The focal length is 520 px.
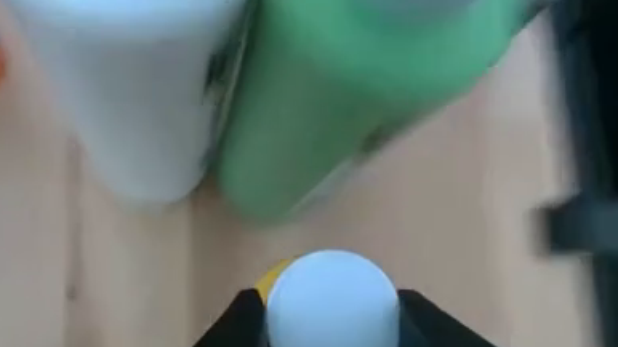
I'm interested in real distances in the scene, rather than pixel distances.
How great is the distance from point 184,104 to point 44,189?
0.366 feet

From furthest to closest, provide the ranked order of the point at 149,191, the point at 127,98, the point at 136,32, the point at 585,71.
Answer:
1. the point at 585,71
2. the point at 149,191
3. the point at 127,98
4. the point at 136,32

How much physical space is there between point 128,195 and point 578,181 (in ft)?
0.683

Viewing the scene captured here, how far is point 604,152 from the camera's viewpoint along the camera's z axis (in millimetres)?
266

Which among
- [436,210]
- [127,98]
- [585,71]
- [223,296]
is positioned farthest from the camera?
[585,71]

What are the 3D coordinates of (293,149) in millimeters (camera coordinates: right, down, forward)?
(-4, -6, 126)

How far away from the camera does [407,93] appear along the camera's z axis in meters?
0.087

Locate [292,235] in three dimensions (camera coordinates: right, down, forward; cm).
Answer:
(-0.7, 2.6, 21.4)

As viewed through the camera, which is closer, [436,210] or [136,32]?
[136,32]

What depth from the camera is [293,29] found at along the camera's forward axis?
86 millimetres

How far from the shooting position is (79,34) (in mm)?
82

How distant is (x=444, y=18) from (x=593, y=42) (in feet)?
0.785

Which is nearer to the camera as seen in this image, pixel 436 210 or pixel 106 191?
pixel 106 191

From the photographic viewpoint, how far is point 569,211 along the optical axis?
242mm

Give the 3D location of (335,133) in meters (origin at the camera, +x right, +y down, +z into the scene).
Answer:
(0.005, -0.008, 0.108)

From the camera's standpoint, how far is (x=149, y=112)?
0.114 metres

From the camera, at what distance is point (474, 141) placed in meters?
0.248

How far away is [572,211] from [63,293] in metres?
0.221

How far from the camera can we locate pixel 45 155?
198 millimetres

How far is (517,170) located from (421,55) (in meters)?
0.185

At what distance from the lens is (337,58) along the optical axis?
0.278ft

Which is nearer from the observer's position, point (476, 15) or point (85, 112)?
point (476, 15)
